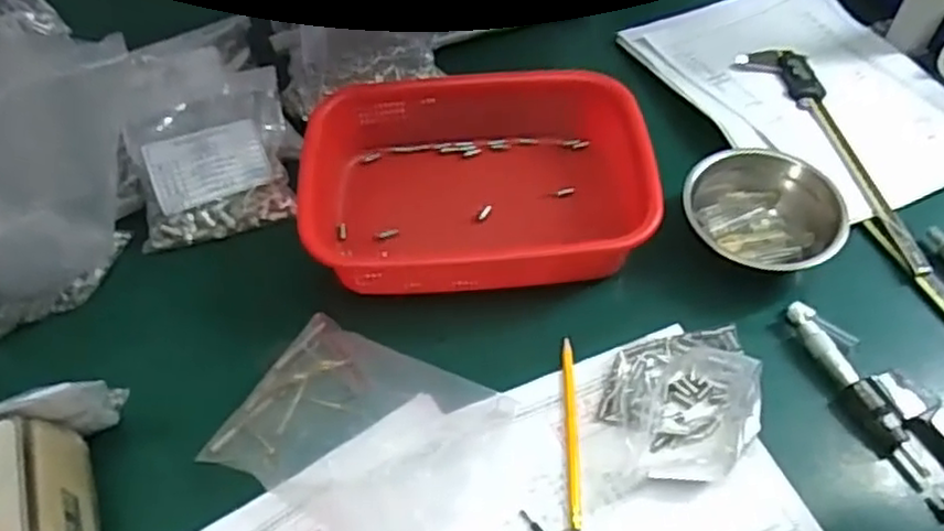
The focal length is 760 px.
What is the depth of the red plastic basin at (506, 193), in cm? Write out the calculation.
Opposite edges: (296, 193), (659, 170)
Actual size: about 32.5 cm
Apparent size = sqrt((659 - 296)^2 + (193 - 170)^2) = 364 px
Distance = focal length * actual size / apparent size = 760 * 32.5 / 364 = 67.9 cm
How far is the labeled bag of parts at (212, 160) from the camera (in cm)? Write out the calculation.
Opposite edges: (137, 172), (300, 138)
Actual size: about 15.6 cm
Apparent size = sqrt((300 - 137)^2 + (172 - 138)^2) = 167 px
Distance = focal length * actual size / apparent size = 760 * 15.6 / 167 = 71.0 cm
